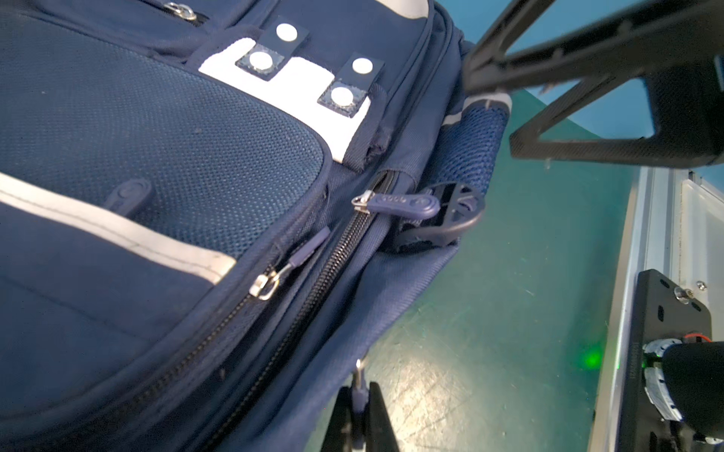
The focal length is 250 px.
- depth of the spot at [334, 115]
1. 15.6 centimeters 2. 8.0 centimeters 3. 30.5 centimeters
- 1. 15.6 centimeters
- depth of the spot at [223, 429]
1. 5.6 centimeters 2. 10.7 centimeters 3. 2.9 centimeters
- 2. 10.7 centimeters
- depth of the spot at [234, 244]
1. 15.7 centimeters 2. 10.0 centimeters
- 2. 10.0 centimeters
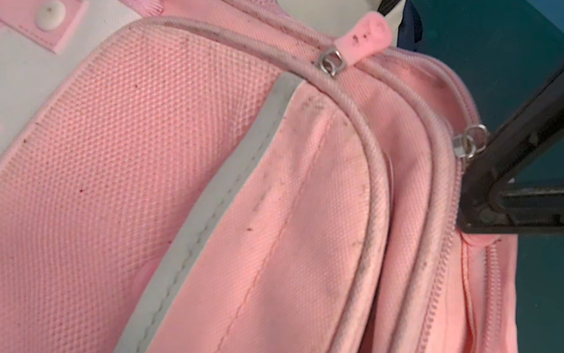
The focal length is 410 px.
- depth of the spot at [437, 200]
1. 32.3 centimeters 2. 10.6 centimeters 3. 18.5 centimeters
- 2. 10.6 centimeters
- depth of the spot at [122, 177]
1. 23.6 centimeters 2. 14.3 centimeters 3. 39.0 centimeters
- 2. 14.3 centimeters
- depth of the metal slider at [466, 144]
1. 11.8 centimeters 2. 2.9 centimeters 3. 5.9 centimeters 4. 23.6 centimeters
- 1. 11.8 centimeters
